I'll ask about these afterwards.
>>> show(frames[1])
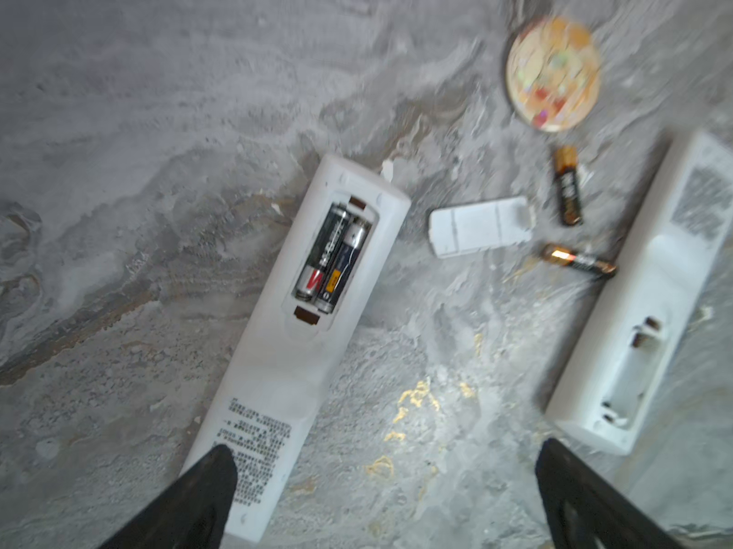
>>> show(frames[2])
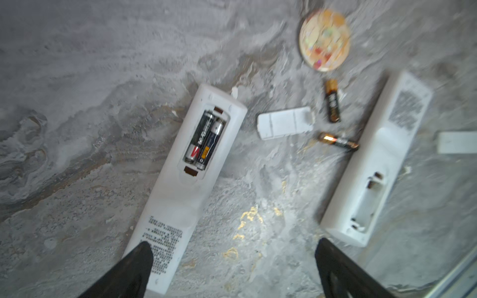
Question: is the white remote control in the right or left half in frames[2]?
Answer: right

